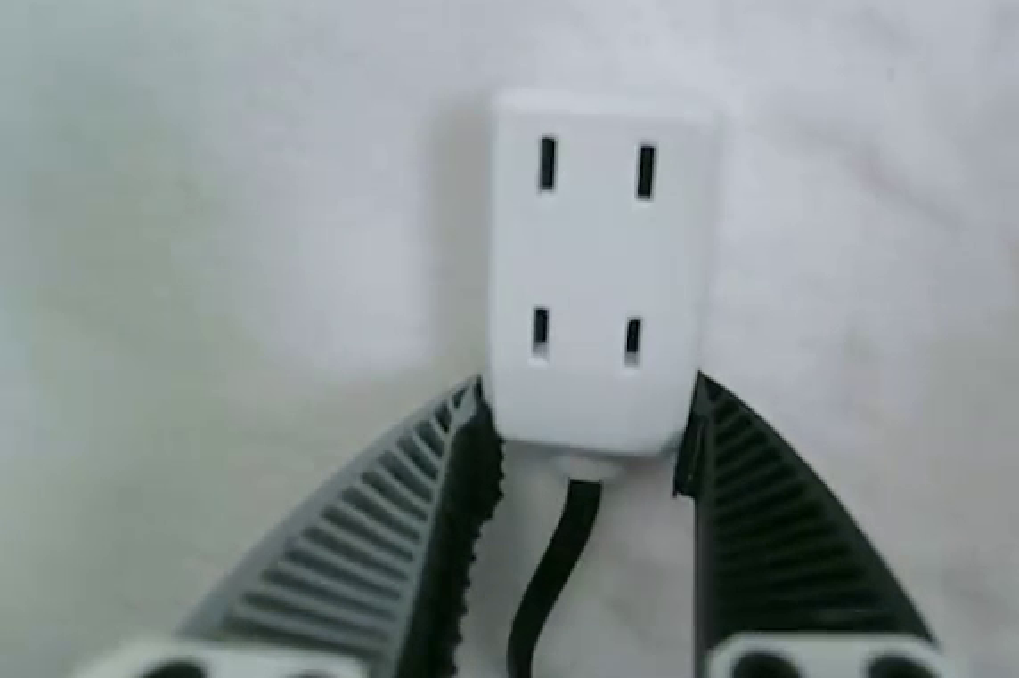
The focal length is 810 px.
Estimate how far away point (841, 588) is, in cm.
8.3
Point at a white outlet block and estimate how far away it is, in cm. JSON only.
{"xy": [603, 193], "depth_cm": 9.9}
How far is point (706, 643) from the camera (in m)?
0.078
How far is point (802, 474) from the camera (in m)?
0.099
